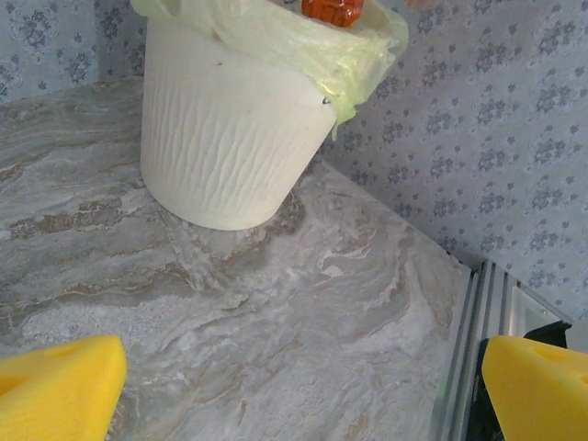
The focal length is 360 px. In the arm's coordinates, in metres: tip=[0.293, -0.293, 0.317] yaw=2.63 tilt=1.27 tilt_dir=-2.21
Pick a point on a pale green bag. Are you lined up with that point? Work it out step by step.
Pale green bag: at (303, 45)
Spot straight below the gripper: below the image
Error right in the image ≈ 0.005 m
Error up in the image ≈ 0.273 m
Image right, in the arm's axes = (cos(yaw), sin(yaw)) = (cos(2.63), sin(2.63)) = (-0.872, 0.490)
Image up, in the arm's axes = (-sin(yaw), cos(yaw)) = (-0.490, -0.872)
Move = error right × image right + error up × image up = 0.005 × (-0.872, 0.490) + 0.273 × (-0.490, -0.872) = (-0.138, -0.236) m
New position = tip + move = (0.293, -0.293) + (-0.138, -0.236) = (0.155, -0.529) m
Distance to move = √((-0.138)² + (-0.236)²) = 0.273 m
Lined up (within 0.02 m)? 0.273 ≥ 0.02, so no
